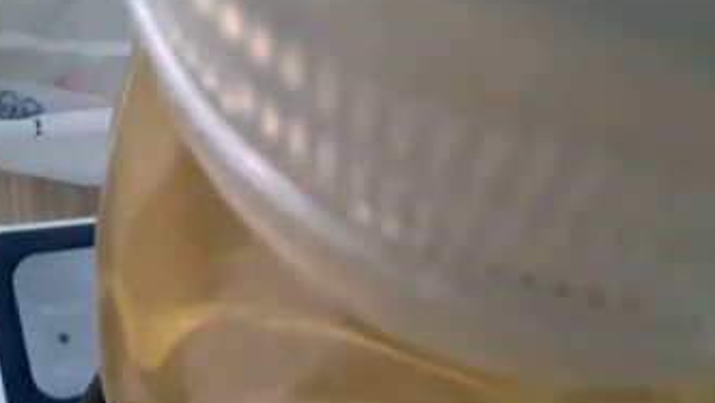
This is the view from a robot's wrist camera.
<question>Straight-line distance, the surface at (x=65, y=300) to the surface at (x=1, y=44)? Reply in plain English.</question>
<answer>approx 0.157 m</answer>
<question>I'm wondering how far the scanner near (x=11, y=335) is from the surface at (x=24, y=121). Reply in plain English.</question>
<answer>About 0.096 m apart.</answer>
<question>Depth comparison between the surface at (x=65, y=300) and the surface at (x=85, y=39): which is farther? Reply in plain English.</question>
<answer>The surface at (x=85, y=39) is more distant.</answer>
<question>So how far away from us is the surface at (x=24, y=121) in this picture? Reply in plain English.</question>
<answer>Its depth is about 0.315 m.</answer>
